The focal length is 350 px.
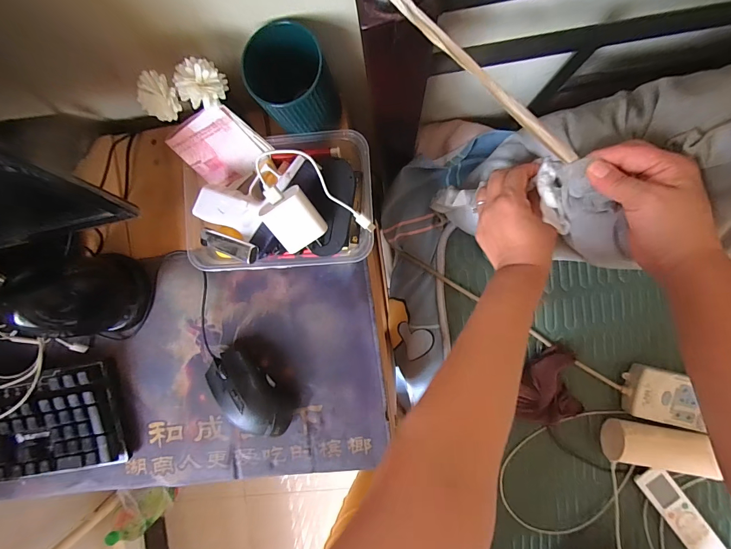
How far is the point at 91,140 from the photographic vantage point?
458 mm

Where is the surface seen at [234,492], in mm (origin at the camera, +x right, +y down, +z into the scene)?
(-411, 686, 1109)

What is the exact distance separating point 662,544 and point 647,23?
2.532ft

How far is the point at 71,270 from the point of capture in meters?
0.369

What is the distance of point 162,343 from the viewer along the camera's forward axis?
0.445 metres

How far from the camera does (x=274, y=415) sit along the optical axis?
1.328ft

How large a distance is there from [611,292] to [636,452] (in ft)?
0.856

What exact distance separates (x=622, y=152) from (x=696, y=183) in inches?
2.26

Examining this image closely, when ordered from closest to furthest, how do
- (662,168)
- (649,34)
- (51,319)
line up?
(662,168), (51,319), (649,34)

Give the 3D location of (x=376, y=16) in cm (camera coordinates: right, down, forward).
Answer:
(0.7, -17.2, 23.4)

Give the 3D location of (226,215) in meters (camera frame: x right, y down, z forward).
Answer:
(-0.151, -0.064, 0.384)

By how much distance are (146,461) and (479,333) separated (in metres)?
0.441

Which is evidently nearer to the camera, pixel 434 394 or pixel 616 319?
pixel 434 394

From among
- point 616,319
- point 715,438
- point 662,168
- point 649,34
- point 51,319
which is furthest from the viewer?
point 616,319

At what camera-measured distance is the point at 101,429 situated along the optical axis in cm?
42.1

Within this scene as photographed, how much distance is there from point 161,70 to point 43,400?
40.4cm

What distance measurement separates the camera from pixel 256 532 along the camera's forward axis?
3.633 ft

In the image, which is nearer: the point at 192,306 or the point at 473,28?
the point at 473,28

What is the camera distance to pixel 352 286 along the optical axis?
422 millimetres

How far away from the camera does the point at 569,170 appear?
33.1cm

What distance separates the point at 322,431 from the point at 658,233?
0.392m

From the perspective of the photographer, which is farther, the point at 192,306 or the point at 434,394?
the point at 192,306

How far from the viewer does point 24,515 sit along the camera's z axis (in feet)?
2.270
